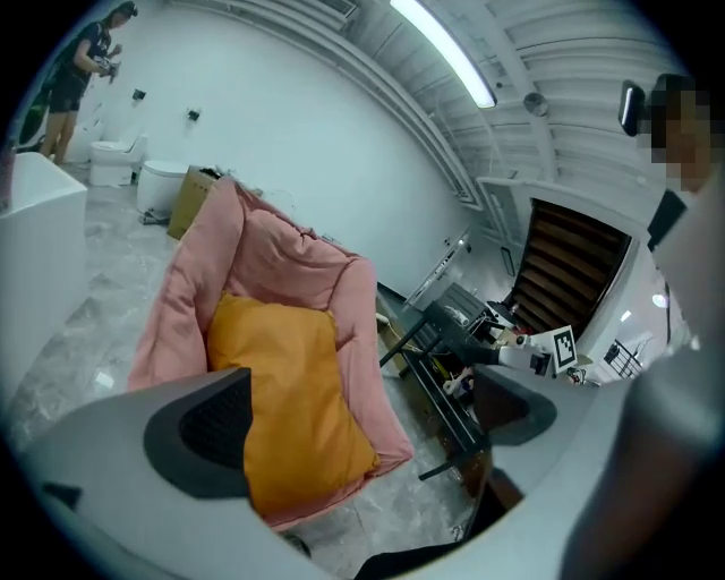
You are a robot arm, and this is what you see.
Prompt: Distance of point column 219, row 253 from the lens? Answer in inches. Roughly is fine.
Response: 13 inches

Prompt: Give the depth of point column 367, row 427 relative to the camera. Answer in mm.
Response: 394 millimeters

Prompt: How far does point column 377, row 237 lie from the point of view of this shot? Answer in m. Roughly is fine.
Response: 2.56 meters

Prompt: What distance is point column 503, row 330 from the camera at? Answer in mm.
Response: 1202 millimeters

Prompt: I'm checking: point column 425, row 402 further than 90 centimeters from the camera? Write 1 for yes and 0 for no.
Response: 1

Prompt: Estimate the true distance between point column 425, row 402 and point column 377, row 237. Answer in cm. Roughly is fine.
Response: 224 centimeters

